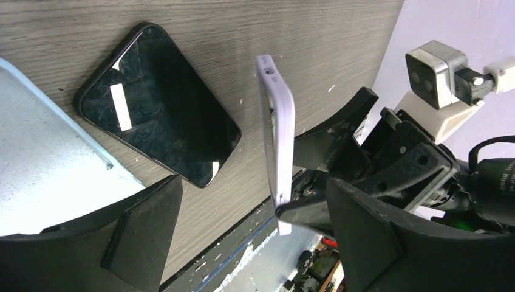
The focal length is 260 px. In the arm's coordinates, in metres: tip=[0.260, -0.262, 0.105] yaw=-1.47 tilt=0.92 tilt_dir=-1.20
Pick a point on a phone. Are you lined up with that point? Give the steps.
Phone: at (145, 100)
Spot straight below the gripper: (163, 128)
Error right in the image ≈ -0.006 m
Error up in the image ≈ 0.026 m
Image right, in the arm's axes = (cos(yaw), sin(yaw)) = (cos(-1.47), sin(-1.47)) = (0.101, -0.995)
Image up, in the arm's axes = (-sin(yaw), cos(yaw)) = (0.995, 0.101)
Move = error right * image right + error up * image up = -0.006 * (0.101, -0.995) + 0.026 * (0.995, 0.101) = (0.025, 0.009) m
Target = tip + move = (0.260, -0.262) + (0.025, 0.009) = (0.285, -0.253) m
Distance to move = sqrt(0.025^2 + 0.009^2) = 0.027 m
Lined up (within 0.02 m)? 0.027 >= 0.02, so no
